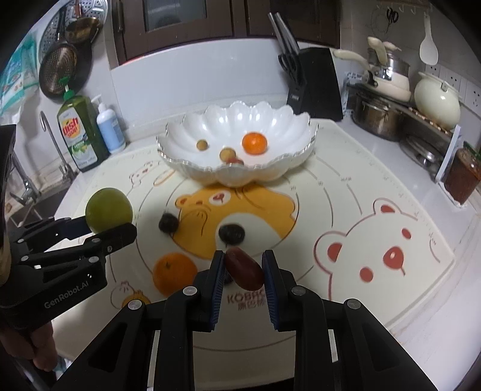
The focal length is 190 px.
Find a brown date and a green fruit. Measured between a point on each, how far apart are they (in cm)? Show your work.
Brown date: at (246, 272), depth ≈ 10.5 cm
Green fruit: at (107, 209), depth ≈ 12.4 cm
Gap in the image plane ≈ 12.0 cm
Depth gap = 12.4 - 10.5 = 1.9 cm
Distance = sqrt(gap in the image plane^2 + depth gap^2) = sqrt(12.0^2 + 1.9^2) = 12.1 cm
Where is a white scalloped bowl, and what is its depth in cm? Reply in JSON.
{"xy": [289, 133], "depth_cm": 35.1}
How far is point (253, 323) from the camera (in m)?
0.149
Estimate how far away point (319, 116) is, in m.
0.451
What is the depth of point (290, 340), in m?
0.134
